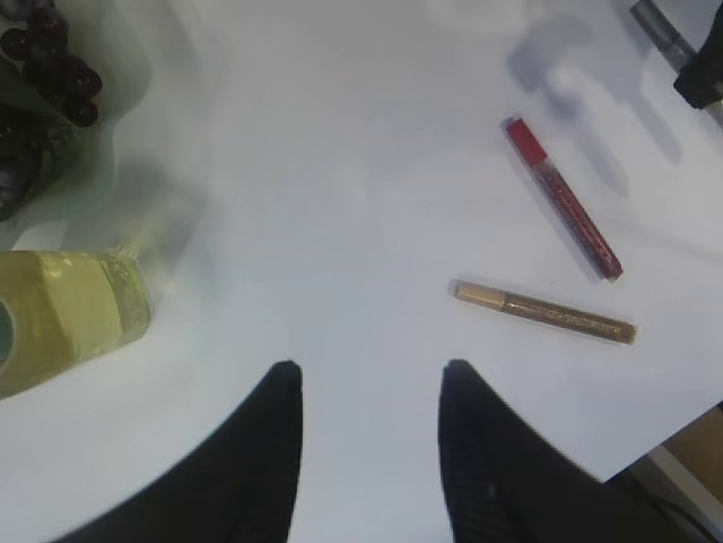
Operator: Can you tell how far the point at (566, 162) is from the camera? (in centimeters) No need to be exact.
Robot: The point at (566, 162) sits about 39cm away.
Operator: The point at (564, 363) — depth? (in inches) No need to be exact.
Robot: About 15in.
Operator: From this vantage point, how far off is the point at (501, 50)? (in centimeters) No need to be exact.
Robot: 39cm from the camera.
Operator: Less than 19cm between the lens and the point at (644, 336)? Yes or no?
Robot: no
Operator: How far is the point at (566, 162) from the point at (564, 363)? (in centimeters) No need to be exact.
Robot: Roughly 14cm in a straight line.
